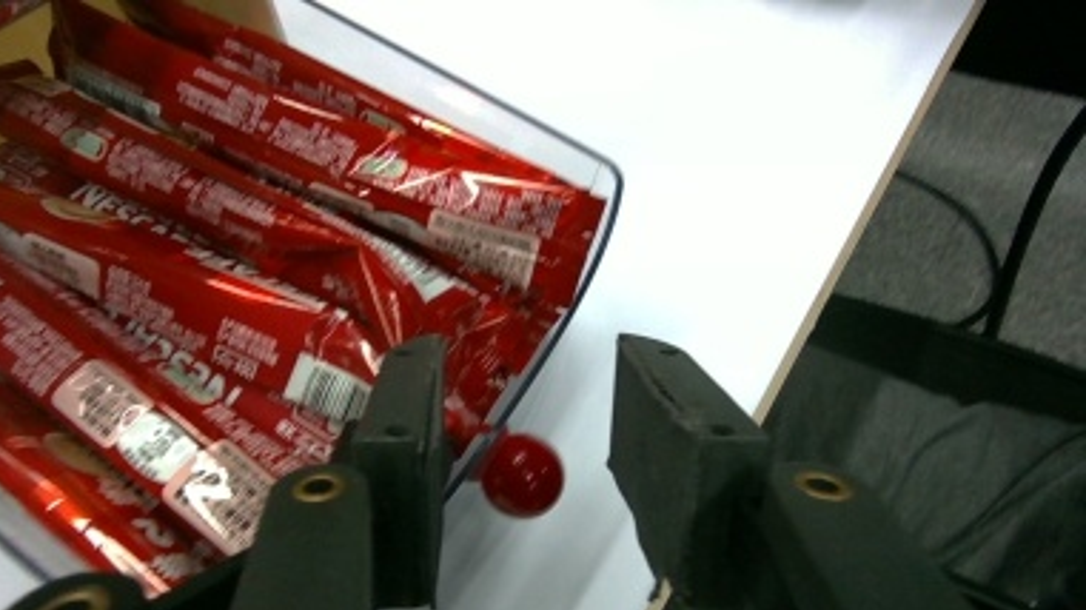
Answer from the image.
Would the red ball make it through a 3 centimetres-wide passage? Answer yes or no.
Yes.
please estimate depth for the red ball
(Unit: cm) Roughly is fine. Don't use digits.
Twelve centimetres.
